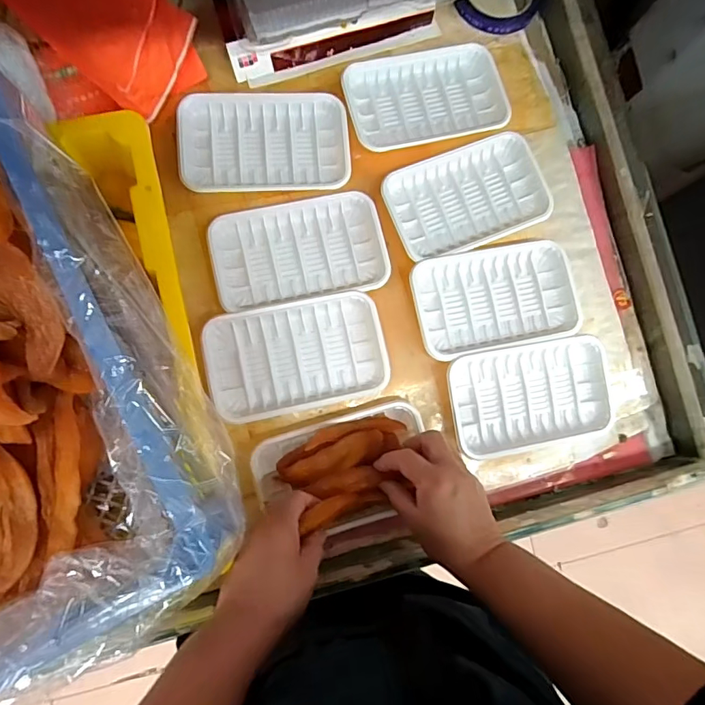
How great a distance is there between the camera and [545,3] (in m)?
0.563

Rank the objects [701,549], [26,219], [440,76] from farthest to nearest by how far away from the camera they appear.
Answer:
[701,549]
[440,76]
[26,219]

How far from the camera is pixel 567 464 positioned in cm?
51.0

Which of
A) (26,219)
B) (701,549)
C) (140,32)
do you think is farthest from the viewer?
(701,549)

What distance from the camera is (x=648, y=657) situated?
10.55 inches

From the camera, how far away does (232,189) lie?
1.677 ft

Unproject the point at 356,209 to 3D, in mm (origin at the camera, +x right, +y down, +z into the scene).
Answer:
(5, -152, 512)

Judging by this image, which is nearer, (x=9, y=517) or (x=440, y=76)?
(x=9, y=517)

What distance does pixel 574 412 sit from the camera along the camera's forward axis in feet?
1.655

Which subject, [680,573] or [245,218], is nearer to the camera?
[245,218]

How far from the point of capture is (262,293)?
503 mm

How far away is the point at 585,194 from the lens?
552 millimetres

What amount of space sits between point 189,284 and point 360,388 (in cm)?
21.1

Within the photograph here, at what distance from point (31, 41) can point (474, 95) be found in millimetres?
450

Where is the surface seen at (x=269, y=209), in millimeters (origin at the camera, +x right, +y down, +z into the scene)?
(-87, -150, 504)

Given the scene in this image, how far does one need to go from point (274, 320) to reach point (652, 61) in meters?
1.188

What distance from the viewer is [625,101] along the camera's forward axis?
47.27 inches

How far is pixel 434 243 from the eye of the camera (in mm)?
519

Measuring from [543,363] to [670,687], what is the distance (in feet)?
0.995

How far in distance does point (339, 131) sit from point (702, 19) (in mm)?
992

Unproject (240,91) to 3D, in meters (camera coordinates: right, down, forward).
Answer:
(-0.123, -0.286, 0.526)

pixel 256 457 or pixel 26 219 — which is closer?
pixel 26 219

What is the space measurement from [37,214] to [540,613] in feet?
1.363
